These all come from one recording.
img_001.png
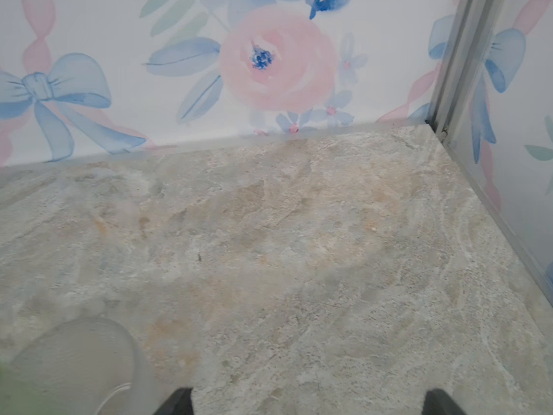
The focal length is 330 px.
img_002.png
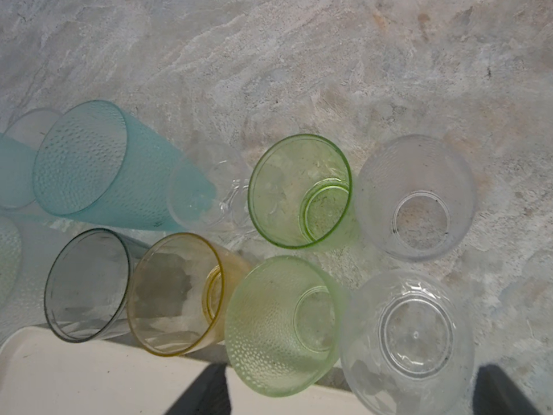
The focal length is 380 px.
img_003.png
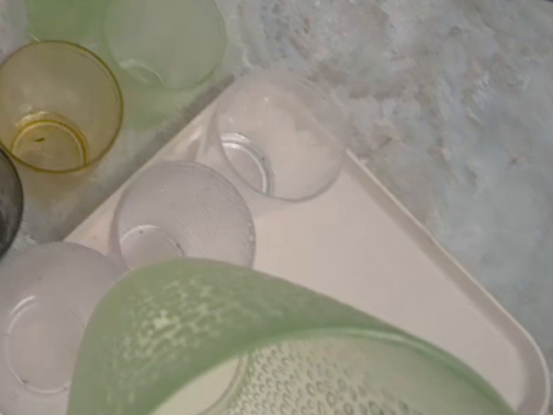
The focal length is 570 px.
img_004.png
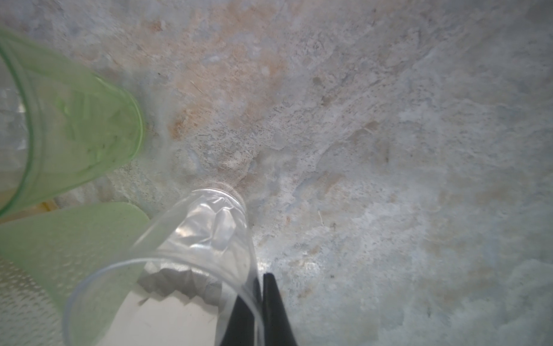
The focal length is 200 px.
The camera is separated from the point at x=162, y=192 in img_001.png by 39.4 cm.
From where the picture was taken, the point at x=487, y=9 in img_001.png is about 36.2 cm away.
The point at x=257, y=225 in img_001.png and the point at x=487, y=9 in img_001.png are 35.0 cm apart.
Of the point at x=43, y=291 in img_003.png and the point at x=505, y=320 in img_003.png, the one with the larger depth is the point at x=505, y=320 in img_003.png.
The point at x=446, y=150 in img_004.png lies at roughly 14.6 cm from the camera.
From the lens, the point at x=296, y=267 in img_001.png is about 31.5 cm away.
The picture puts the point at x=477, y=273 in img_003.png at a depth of 46.2 cm.
